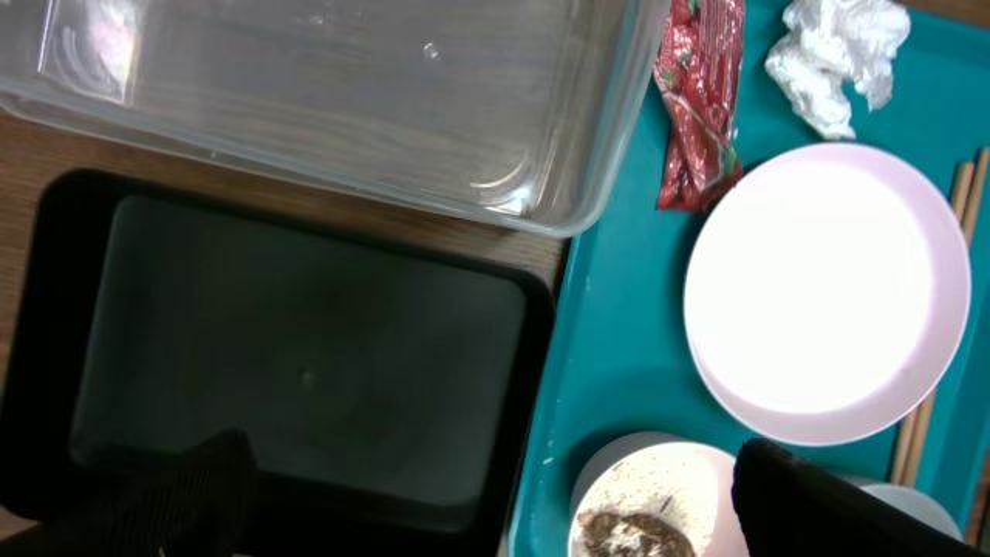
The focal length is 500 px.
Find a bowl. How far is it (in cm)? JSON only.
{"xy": [826, 287], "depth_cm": 32.3}
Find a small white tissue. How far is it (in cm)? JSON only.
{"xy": [843, 39], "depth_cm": 28.1}
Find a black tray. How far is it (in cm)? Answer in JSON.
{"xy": [221, 316], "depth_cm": 30.2}
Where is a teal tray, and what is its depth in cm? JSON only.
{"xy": [621, 387], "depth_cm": 32.2}
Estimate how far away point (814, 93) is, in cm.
29.5
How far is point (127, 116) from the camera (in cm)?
28.3
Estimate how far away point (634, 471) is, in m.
0.315
